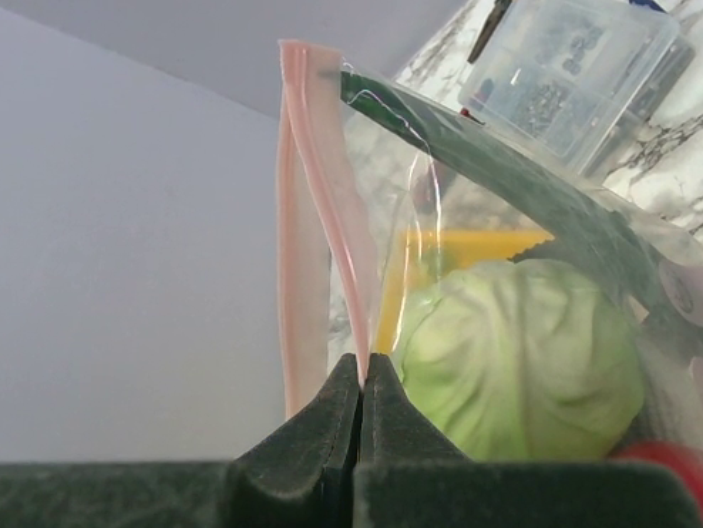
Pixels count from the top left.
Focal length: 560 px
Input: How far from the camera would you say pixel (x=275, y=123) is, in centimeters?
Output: ~95.2 cm
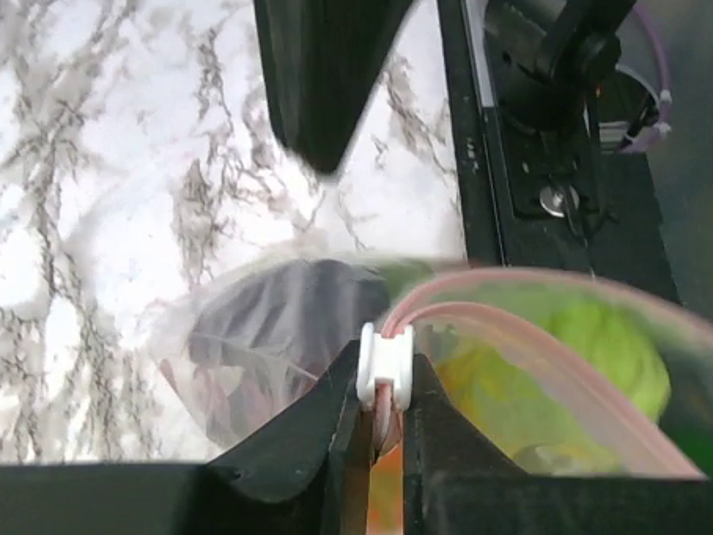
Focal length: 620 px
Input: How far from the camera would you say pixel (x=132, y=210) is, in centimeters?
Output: ~49.1 cm
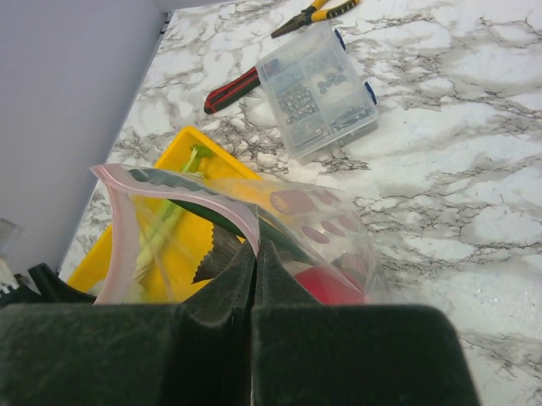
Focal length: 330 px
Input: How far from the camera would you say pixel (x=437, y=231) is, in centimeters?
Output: ~40.3 cm
